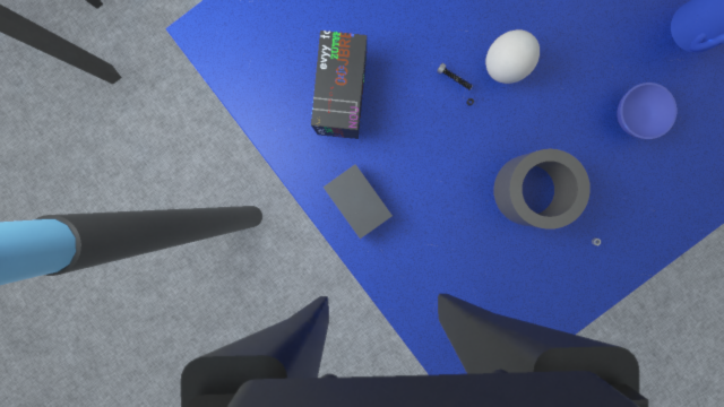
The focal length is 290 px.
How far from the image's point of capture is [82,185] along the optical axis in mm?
1199

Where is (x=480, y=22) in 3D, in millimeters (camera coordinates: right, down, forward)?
(179, -275, 438)

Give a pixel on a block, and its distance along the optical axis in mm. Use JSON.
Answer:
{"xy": [358, 201], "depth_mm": 408}

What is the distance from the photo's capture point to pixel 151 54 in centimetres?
119.3

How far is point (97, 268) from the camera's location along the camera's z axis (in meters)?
1.202

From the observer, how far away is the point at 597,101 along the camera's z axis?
0.439 m

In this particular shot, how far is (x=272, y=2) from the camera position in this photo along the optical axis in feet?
1.438

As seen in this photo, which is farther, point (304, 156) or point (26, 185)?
point (26, 185)

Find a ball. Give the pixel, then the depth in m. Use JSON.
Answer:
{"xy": [513, 57], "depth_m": 0.378}

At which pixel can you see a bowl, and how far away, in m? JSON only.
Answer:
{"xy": [647, 111], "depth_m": 0.435}

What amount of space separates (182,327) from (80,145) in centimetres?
86.3

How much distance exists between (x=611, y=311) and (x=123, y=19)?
2.347 metres

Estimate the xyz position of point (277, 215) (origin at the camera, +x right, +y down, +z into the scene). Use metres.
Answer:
(-0.349, 0.049, 1.199)

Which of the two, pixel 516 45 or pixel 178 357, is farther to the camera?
pixel 178 357

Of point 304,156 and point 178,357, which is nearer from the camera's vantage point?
point 304,156

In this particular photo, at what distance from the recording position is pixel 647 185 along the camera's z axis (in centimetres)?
44.0

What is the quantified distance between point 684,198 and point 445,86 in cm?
40.3

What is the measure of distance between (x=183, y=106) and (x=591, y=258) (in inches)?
55.35

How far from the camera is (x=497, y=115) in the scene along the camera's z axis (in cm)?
44.0

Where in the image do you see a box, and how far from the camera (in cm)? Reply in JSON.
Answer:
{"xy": [339, 84], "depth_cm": 38.1}

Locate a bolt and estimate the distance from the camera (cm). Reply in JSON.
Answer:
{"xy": [454, 76], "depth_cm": 42.8}

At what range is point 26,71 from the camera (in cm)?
119.5
